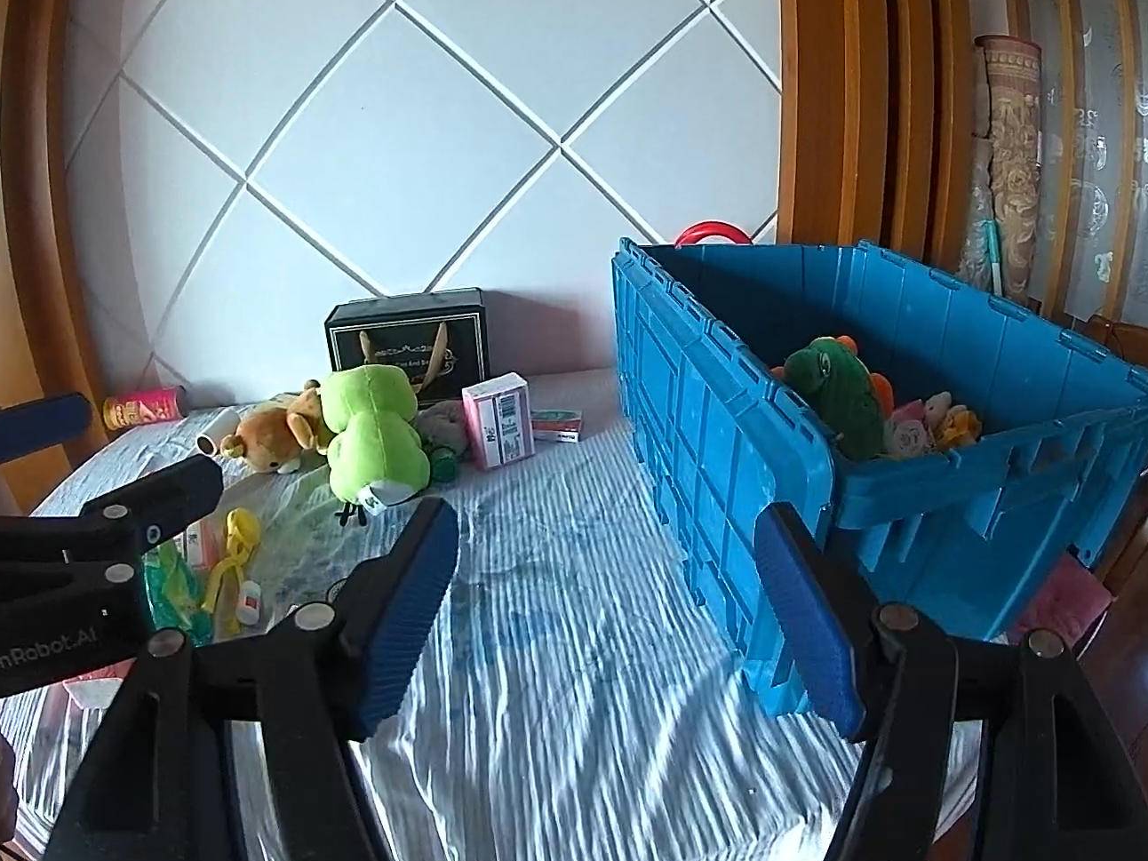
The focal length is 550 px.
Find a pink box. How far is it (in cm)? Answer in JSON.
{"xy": [498, 421], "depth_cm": 75.1}
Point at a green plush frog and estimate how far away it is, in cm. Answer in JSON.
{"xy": [368, 433], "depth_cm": 65.7}
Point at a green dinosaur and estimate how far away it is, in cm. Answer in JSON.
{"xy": [839, 393], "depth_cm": 41.8}
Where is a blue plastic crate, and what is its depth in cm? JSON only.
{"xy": [719, 442], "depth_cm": 35.6}
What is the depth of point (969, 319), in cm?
55.0
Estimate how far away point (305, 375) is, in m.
0.983
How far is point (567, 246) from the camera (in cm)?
102.3
